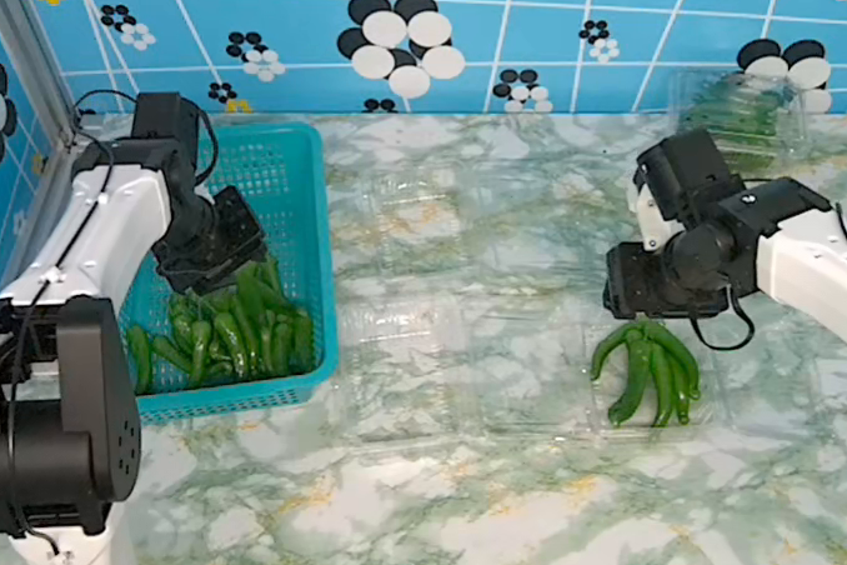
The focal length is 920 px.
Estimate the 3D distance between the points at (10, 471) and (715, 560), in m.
0.633
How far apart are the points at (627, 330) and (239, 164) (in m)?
0.545
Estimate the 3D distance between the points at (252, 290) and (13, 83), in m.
0.434
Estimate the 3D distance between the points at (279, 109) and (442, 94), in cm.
22.1
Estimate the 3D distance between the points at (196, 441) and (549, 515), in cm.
36.4
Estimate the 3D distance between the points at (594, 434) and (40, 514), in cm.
55.3
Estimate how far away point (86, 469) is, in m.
0.531
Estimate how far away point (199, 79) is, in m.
1.219
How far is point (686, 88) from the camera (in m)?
1.193
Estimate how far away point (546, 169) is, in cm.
117.8
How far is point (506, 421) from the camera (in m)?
0.956
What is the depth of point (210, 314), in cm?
96.9
